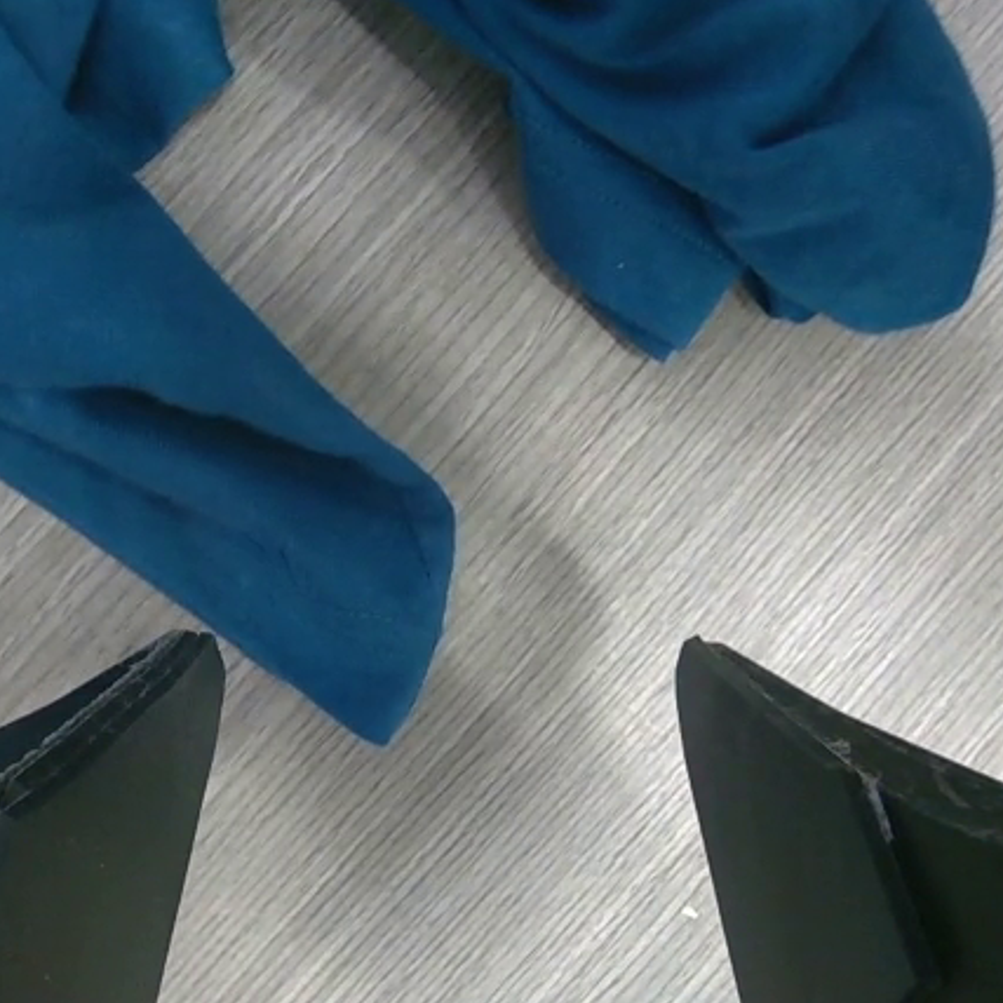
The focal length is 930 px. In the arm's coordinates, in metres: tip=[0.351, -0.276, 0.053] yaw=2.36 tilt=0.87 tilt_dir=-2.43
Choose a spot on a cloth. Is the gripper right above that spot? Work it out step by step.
Cloth: at (776, 132)
Spot straight below the gripper: (436, 640)
Error right in the image ≈ 0.051 m
Error up in the image ≈ 0.083 m
Image right, in the arm's axes = (cos(yaw), sin(yaw)) = (cos(2.36), sin(2.36)) = (-0.710, 0.704)
Image up, in the arm's axes = (-sin(yaw), cos(yaw)) = (-0.704, -0.710)
Move = error right × image right + error up × image up = 0.051 × (-0.710, 0.704) + 0.083 × (-0.704, -0.710) = (-0.095, -0.023) m
Goal = tip + move = (0.351, -0.276) + (-0.095, -0.023) = (0.256, -0.299) m
Distance to move = √((-0.095)² + (-0.023)²) = 0.098 m
Lined up (within 0.02 m)? 0.098 ≥ 0.02, so no
